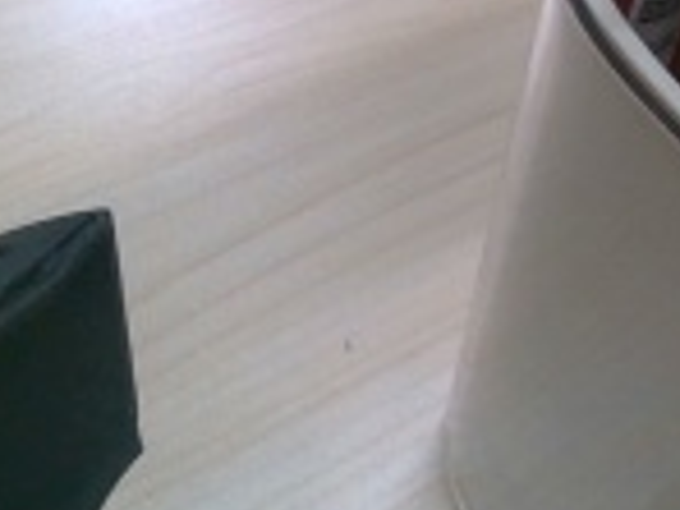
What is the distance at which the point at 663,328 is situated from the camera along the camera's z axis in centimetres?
11.9

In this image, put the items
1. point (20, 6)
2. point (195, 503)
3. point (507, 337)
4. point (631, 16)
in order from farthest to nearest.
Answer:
1. point (20, 6)
2. point (195, 503)
3. point (507, 337)
4. point (631, 16)

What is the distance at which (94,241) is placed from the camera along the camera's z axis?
92 mm

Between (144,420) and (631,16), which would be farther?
(144,420)

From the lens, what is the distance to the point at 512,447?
176mm

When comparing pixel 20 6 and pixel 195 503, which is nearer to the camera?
pixel 195 503

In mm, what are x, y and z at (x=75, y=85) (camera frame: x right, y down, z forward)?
(-70, -47, 282)

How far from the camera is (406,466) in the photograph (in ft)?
0.727

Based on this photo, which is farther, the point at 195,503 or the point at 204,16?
the point at 204,16

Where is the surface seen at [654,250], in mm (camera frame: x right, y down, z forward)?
(37, 0, 113)

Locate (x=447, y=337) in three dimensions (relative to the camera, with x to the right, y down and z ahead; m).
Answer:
(0.027, 0.020, 0.241)

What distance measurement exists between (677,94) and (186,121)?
19.2 centimetres

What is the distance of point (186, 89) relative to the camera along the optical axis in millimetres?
283

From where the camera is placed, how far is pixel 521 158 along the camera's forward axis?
14.1 cm

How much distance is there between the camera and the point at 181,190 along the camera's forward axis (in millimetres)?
263

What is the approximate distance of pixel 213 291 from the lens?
246 millimetres

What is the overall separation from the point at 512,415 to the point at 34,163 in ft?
0.491

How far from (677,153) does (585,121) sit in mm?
17

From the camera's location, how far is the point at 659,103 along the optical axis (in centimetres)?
10.2

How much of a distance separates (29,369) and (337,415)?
14.9 centimetres

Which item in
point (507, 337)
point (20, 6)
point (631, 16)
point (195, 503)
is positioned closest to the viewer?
point (631, 16)

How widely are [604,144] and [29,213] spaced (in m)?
0.177

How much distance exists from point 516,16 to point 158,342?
156 mm
